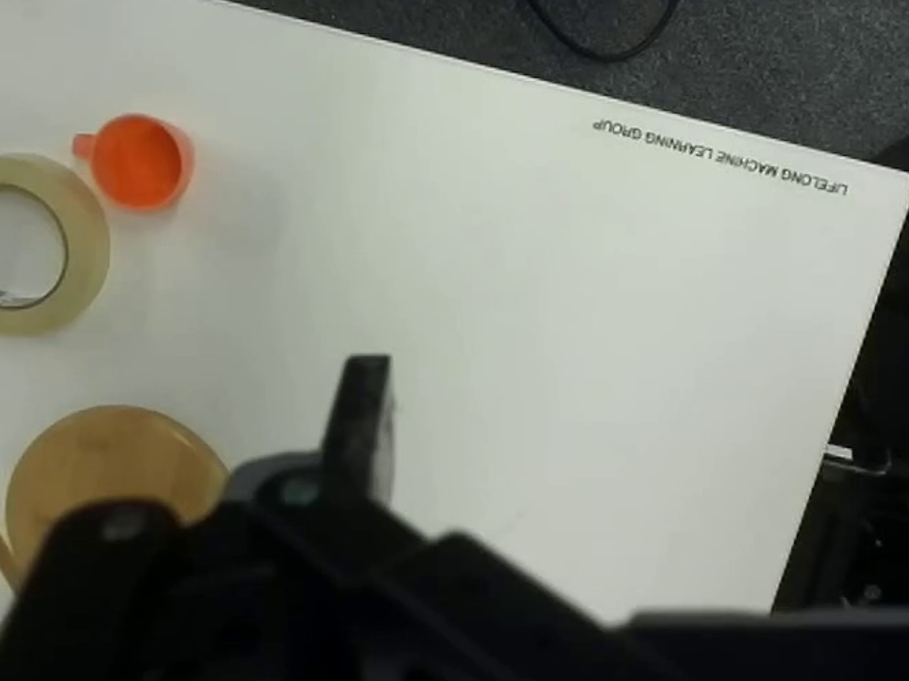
(1) Which has the shorter real-world length, the beige tape roll at (6, 314) or the orange-red plastic cup at (135, 152)?
Solution: the orange-red plastic cup
(2) Answer up or down. In the frame, which way is the orange-red plastic cup at (135, 152) from the beige tape roll at (6, 314)?
Solution: up
(3) Which direction must the orange-red plastic cup at (135, 152) be moved, horizontally, to be centred in the photograph?
Solution: right
